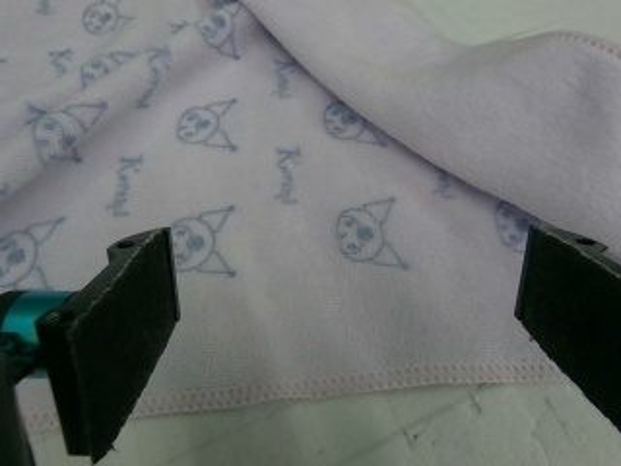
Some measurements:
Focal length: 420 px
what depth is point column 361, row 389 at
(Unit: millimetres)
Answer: approx. 128 mm
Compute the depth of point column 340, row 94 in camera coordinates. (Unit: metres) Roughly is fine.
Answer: approx. 0.18 m
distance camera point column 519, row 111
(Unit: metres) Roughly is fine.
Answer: approx. 0.15 m
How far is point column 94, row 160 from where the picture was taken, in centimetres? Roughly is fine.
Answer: approx. 16 cm
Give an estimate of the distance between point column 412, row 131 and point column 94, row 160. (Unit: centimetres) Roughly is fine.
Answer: approx. 12 cm
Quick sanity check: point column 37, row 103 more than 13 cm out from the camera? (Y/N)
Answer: Y
